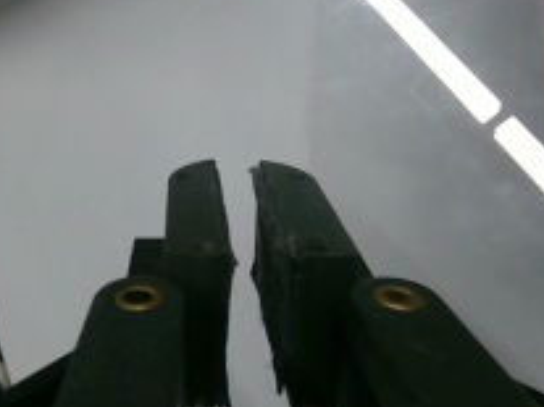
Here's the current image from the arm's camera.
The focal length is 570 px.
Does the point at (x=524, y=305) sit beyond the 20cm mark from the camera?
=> No.
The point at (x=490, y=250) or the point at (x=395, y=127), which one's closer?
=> point at (x=490, y=250)
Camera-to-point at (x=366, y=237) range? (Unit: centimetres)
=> 17.1
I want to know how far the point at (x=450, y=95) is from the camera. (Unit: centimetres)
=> 18.8
